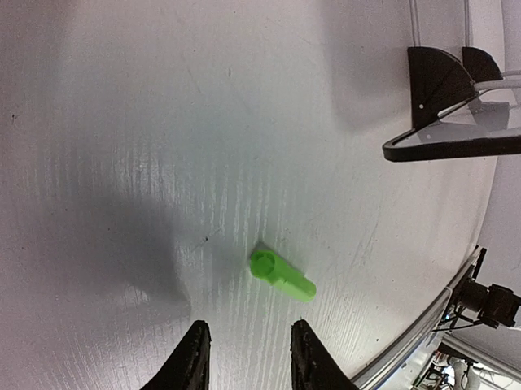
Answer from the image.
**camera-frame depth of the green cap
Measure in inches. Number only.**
4.4

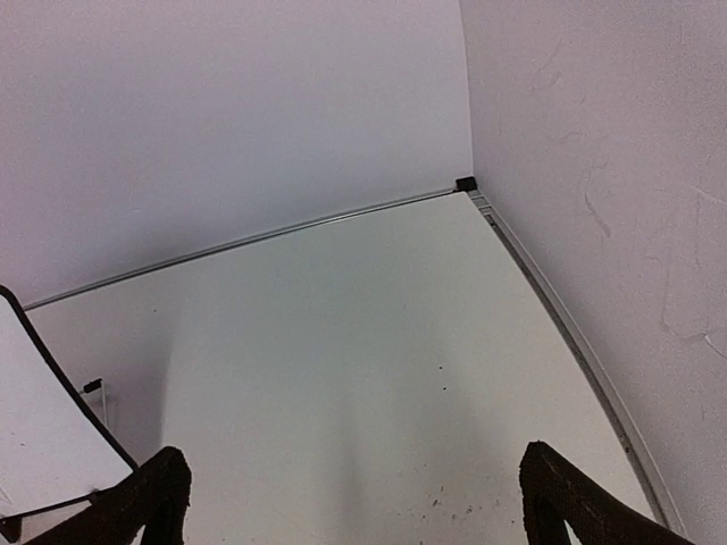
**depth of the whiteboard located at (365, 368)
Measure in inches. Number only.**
14.1

